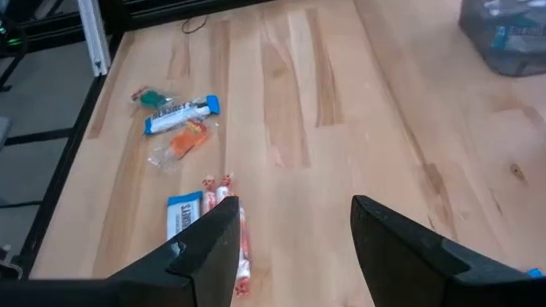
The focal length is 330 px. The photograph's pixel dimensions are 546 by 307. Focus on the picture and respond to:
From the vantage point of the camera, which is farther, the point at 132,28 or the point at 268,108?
the point at 132,28

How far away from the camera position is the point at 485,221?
0.25 metres

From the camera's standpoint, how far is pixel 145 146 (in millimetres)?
372

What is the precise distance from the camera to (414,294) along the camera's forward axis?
7.0 cm

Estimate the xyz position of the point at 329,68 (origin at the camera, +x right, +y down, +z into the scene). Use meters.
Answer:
(0.068, -0.103, 0.395)

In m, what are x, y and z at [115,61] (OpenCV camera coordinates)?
(-0.240, -0.140, 0.495)

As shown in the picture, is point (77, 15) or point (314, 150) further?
point (77, 15)

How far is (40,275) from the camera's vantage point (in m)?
0.30

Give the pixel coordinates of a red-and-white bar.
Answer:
(244, 264)

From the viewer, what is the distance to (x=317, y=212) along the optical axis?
285 mm

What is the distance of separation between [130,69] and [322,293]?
1.330ft

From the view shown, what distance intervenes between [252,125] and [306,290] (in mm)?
184

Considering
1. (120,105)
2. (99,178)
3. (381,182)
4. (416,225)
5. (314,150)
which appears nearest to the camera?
(416,225)

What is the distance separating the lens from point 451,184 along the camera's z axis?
0.28 meters

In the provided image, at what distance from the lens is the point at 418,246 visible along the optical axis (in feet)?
0.23

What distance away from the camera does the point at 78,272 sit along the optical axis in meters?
0.29
